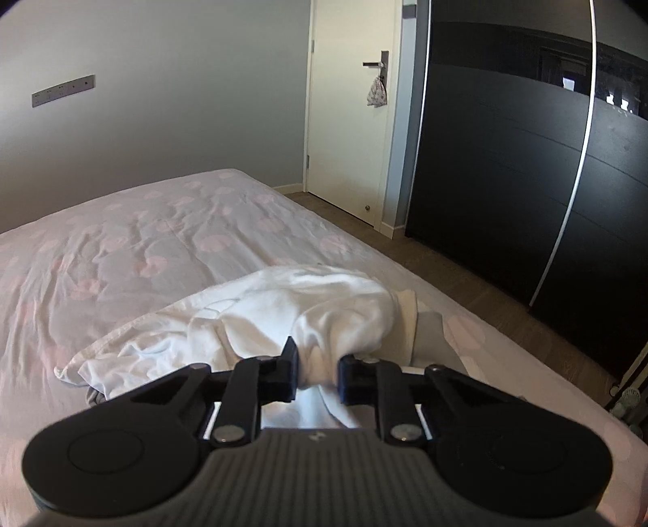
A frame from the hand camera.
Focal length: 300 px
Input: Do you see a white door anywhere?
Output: Yes
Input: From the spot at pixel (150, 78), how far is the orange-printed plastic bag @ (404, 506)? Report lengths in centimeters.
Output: This photo doesn't show any orange-printed plastic bag.
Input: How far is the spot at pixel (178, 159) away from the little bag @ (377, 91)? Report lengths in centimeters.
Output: 124 centimetres
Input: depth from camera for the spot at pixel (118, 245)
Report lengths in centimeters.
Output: 60 centimetres
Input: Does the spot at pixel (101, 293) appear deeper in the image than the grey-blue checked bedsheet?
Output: I don't see the grey-blue checked bedsheet anywhere in the frame.
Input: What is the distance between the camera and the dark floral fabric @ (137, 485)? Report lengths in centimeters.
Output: I don't see a dark floral fabric.
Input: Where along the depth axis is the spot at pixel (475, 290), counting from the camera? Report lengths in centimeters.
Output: 133 centimetres
